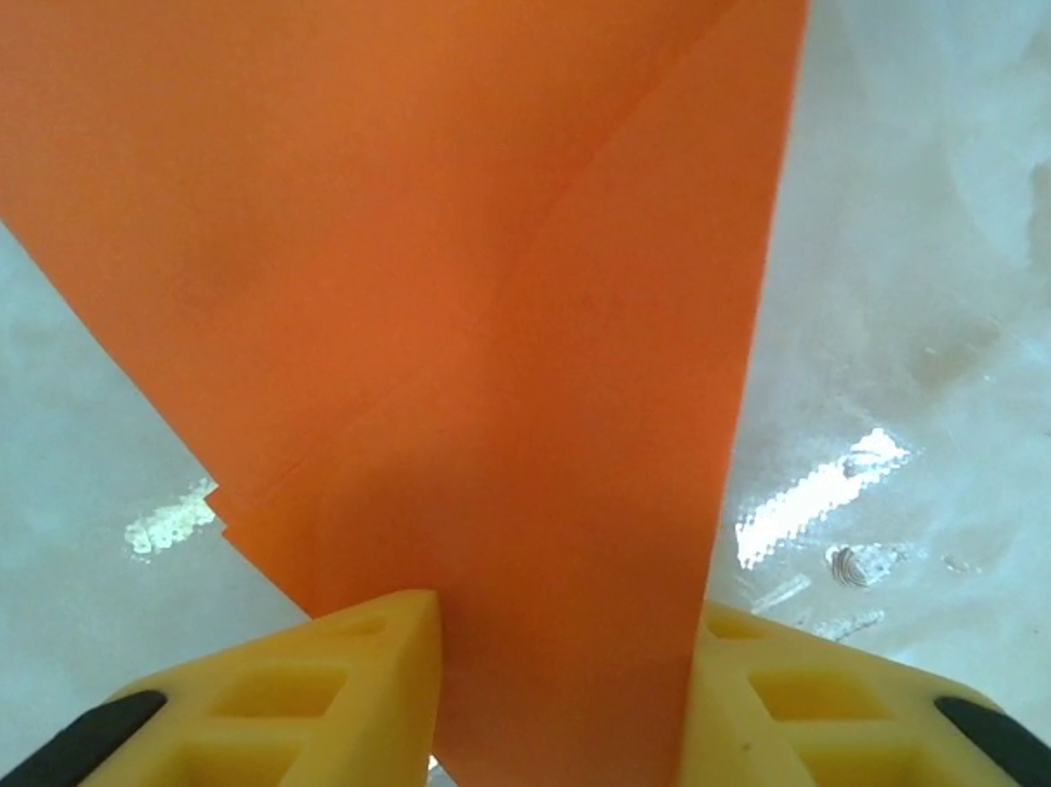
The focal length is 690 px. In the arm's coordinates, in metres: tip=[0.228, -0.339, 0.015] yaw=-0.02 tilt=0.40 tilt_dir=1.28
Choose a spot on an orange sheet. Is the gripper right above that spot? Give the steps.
Orange sheet: pixel (410, 224)
Where the gripper would land: (549, 625)
Error right in the image ≈ -0.018 m
Error up in the image ≈ 0.055 m
Image right, in the arm's axes = (cos(yaw), sin(yaw)) = (cos(-0.02), sin(-0.02)) = (1.000, -0.020)
Image up, in the arm's axes = (-sin(yaw), cos(yaw)) = (0.020, 1.000)
Move = error right × image right + error up × image up = -0.018 × (1.000, -0.020) + 0.055 × (0.020, 1.000) = (-0.017, 0.055) m
New position = tip + move = (0.228, -0.339) + (-0.017, 0.055) = (0.211, -0.284) m
Distance to move = √((-0.017)² + 0.055²) = 0.058 m
Lined up (within 0.02 m)? 0.058 ≥ 0.02, so no
